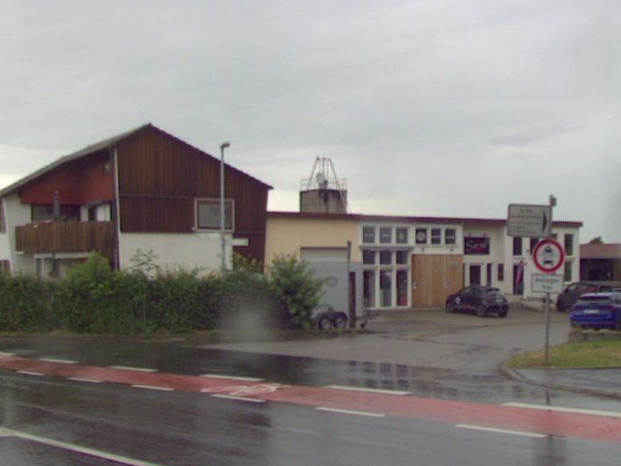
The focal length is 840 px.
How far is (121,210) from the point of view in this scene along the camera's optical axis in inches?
1442

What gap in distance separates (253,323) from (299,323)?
1590 mm

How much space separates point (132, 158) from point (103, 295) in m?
11.6

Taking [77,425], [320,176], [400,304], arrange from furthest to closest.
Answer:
[320,176] > [400,304] > [77,425]

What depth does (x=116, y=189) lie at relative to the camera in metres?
36.6

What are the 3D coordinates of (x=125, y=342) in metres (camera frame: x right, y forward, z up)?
(-5.80, 26.19, -3.33)

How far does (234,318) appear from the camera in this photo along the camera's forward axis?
27456 millimetres

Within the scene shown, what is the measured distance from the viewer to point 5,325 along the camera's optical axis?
26.9 m

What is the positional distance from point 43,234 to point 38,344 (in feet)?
46.7

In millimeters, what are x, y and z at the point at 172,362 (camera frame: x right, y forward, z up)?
(-4424, 26766, -4041)

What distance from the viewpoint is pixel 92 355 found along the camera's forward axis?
1043 inches

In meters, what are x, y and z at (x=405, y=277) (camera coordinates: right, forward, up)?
(5.09, 44.98, -2.39)

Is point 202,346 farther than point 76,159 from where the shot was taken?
No

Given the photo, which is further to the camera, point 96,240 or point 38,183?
point 38,183

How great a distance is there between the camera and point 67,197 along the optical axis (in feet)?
143

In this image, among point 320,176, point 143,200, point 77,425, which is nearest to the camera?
point 77,425

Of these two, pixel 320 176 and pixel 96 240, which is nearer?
pixel 96 240

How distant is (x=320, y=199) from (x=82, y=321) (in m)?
45.0

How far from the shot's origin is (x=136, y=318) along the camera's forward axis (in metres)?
26.8

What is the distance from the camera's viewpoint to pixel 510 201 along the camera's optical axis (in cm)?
1446

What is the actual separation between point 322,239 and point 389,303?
5441mm

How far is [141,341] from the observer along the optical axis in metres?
26.2

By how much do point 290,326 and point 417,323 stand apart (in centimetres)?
1242
